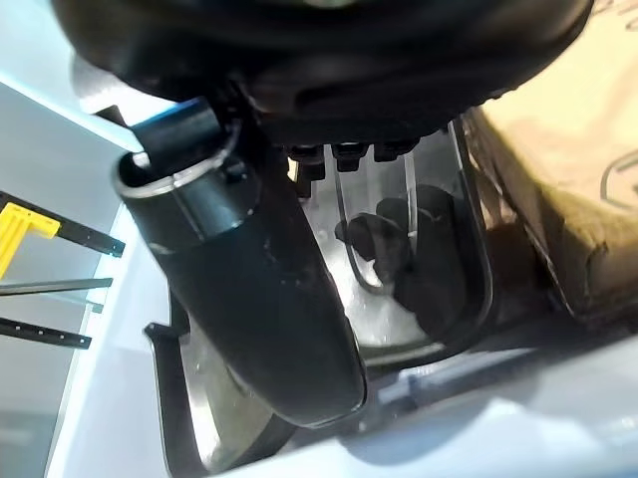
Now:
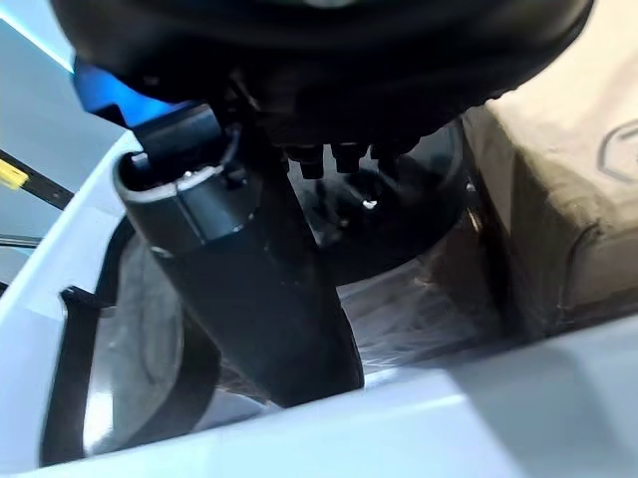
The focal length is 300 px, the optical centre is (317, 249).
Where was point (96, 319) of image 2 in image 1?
[178, 347]
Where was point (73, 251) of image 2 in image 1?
[141, 292]
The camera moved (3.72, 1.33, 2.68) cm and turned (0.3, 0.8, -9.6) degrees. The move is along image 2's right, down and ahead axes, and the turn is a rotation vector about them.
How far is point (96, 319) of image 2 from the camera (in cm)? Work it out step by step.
Match in image 1: (178, 347)
Lens distortion: small
Without the rotation = (178, 347) rotated by (-0.3, -0.8, 9.6) degrees = (158, 324)
Disparity in x = 158 - 96 = 62 px
Pixels from centre = 158 - 317 = -159 px
Depth = (focal length * move right - pixels from centre * move ahead) / disparity = (300 * 3.72 - (-159) * 2.68) / 62 = (1116 - (-426.12)) / 62 = 1542.12 / 62 = 24.9 cm
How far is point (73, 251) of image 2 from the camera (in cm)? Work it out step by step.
Match in image 1: (141, 292)
Lens distortion: small
Without the rotation = (141, 292) rotated by (-0.3, -0.8, 9.6) degrees = (130, 263)
Disparity in x = 130 - 73 = 57 px
Pixels from centre = 130 - 317 = -187 px
Depth = (focal length * move right - pixels from centre * move ahead) / disparity = (300 * 3.72 - (-187) * 2.68) / 57 = (1116 - (-501.16)) / 57 = 1617.16 / 57 = 28.4 cm
